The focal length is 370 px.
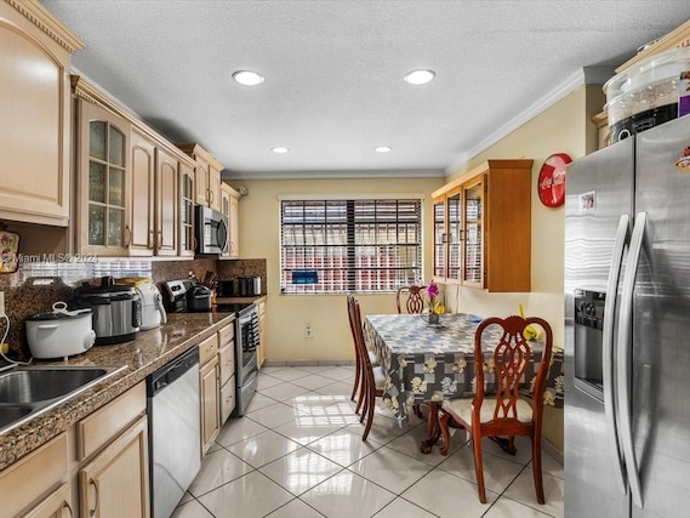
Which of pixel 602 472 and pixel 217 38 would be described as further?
pixel 217 38

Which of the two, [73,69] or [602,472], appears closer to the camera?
[602,472]

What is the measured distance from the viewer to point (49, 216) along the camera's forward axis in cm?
149

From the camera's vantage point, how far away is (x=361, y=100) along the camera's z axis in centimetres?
256

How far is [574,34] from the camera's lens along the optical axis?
73.6 inches

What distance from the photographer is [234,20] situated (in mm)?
1665

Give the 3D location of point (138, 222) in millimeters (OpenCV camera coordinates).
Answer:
(-1269, -223, 2244)

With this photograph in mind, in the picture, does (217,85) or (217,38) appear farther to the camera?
(217,85)

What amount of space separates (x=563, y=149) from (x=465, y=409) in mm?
1801

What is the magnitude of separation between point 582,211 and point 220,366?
7.92ft

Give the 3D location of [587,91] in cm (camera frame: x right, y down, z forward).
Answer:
(144, -100, 227)

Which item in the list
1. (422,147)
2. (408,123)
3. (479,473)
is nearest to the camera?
(479,473)

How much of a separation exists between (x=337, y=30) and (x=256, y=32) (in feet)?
1.27

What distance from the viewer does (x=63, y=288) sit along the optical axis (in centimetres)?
202

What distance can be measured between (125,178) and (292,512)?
2.08 meters

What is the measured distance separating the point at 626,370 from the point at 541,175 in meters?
1.96

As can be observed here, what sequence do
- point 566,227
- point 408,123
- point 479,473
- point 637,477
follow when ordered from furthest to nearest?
point 408,123 → point 479,473 → point 566,227 → point 637,477

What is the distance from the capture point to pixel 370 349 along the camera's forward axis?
3489 millimetres

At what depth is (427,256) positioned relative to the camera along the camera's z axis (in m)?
4.88

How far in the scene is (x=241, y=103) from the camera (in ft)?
8.47

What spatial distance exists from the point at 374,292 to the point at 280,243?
4.50 ft

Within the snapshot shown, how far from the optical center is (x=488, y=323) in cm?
198

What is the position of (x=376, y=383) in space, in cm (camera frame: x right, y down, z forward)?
(24, 97, 291)
